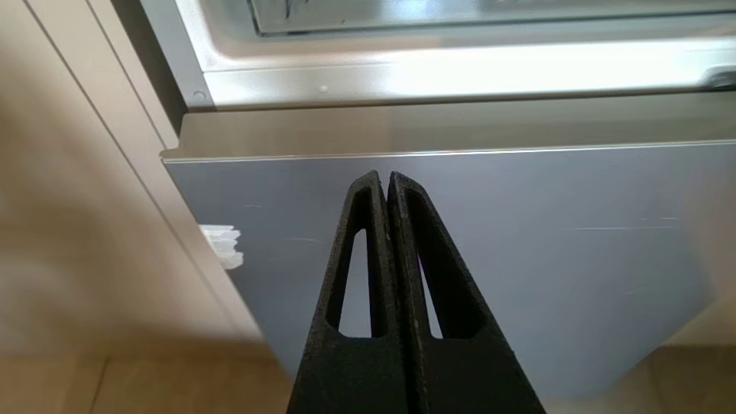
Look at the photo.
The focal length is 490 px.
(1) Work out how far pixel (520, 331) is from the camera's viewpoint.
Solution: 0.697 m
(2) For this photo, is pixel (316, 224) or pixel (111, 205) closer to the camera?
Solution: pixel (316, 224)
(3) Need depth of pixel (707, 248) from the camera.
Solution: 0.504 m
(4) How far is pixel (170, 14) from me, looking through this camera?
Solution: 0.368 m
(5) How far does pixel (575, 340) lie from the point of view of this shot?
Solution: 0.723 m
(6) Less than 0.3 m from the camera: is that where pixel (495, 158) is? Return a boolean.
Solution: false
